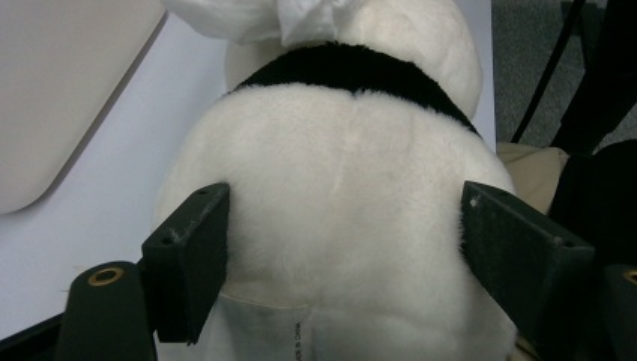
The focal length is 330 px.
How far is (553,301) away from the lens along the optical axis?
0.208ft

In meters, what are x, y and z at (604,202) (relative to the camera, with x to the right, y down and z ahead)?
(0.254, 0.019, 0.287)

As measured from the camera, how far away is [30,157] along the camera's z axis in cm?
21.7

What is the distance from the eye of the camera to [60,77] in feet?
0.732

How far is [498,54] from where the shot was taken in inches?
43.56

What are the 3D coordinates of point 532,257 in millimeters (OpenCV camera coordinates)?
(44, 16, 67)

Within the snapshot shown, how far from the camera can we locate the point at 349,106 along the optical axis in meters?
0.099

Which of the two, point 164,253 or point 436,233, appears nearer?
point 164,253

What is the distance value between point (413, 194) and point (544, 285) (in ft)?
0.121

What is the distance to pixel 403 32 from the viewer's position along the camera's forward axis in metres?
0.128

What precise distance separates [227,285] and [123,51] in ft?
0.866

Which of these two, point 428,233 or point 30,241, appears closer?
point 428,233

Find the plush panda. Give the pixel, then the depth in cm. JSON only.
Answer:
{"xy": [338, 197], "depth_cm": 9.1}

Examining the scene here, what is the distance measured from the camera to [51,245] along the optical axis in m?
0.222

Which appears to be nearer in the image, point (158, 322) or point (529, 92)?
point (158, 322)

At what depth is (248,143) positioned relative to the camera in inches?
3.68

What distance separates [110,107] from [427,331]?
0.293 meters

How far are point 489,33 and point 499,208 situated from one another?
0.250 metres
